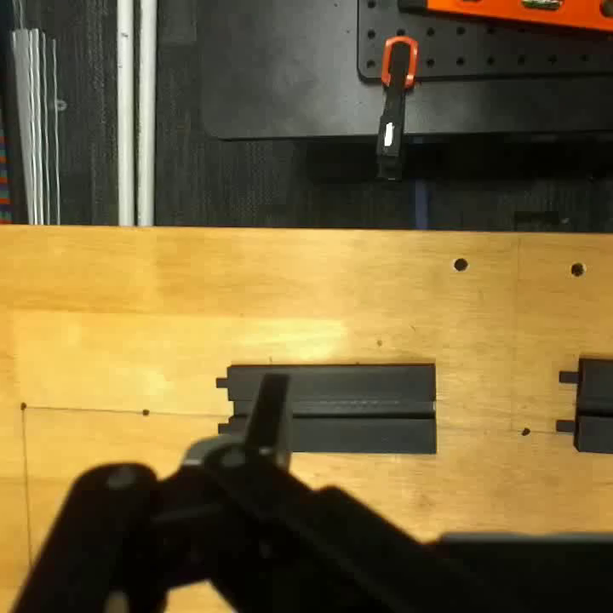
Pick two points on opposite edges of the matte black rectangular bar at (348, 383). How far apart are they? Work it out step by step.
True size ≈ 16.5 cm
Edge pixels: (217, 384), (434, 383)
Size in pixels = √((434 − 217)² + (384 − 383)²) = 217 px
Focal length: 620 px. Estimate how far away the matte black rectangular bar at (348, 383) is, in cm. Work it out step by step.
Depth = focal length × true size ÷ size in pixels = 620 × 16.5 ÷ 217 = 47.1 cm
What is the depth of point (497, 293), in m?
0.447
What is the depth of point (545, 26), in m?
0.525
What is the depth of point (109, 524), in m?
0.094
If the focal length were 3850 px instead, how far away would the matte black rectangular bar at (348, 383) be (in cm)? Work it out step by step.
Depth = focal length × true size ÷ size in pixels = 3850 × 16.5 ÷ 217 = 292.7 cm
